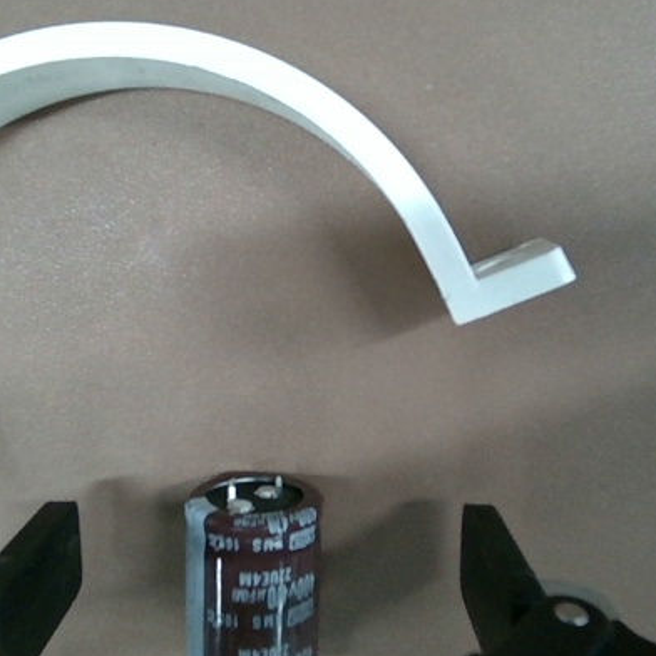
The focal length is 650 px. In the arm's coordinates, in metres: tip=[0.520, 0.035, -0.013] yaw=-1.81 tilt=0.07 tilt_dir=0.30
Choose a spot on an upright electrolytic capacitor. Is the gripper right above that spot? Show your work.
Upright electrolytic capacitor: pixel (256, 583)
Going straight down, the gripper lands at: (270, 540)
Error right in the image ≈ 0.000 m
Error up in the image ≈ 0.005 m (measured in the arm's xy plane; from this camera angle, the point appears below the landing spot)
Image right, in the arm's axes = (cos(yaw), sin(yaw)) = (cos(-1.81), sin(-1.81)) = (-0.237, -0.972)
Image up, in the arm's axes = (-sin(yaw), cos(yaw)) = (0.972, -0.237)
Move = error right × image right + error up × image up = 0.000 × (-0.237, -0.972) + 0.005 × (0.972, -0.237) = (0.005, -0.001) m
Goal = tip + move = (0.520, 0.035) + (0.005, -0.001) = (0.525, 0.034) m
Length of the move = √(0.005² + (-0.001)²) = 0.005 m
Lined up (within 0.02 m)? 0.005 < 0.02, so yes
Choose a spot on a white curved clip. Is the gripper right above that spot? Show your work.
White curved clip: pixel (106, 71)
Going straight down, the gripper lands at: (270, 540)
Error right in the image ≈ -0.031 m
Error up in the image ≈ 0.112 m
Image right, in the arm's axes = (cos(yaw), sin(yaw)) = (cos(-1.81), sin(-1.81)) = (-0.237, -0.972)
Image up, in the arm's axes = (-sin(yaw), cos(yaw)) = (0.972, -0.237)
Move = error right × image right + error up × image up = -0.031 × (-0.237, -0.972) + 0.112 × (0.972, -0.237) = (0.116, 0.004) m
Goal = tip + move = (0.520, 0.035) + (0.116, 0.004) = (0.636, 0.039) m
Length of the move = √(0.116² + 0.004²) = 0.116 m
Lined up (within 0.02 m)? 0.116 ≥ 0.02, so no
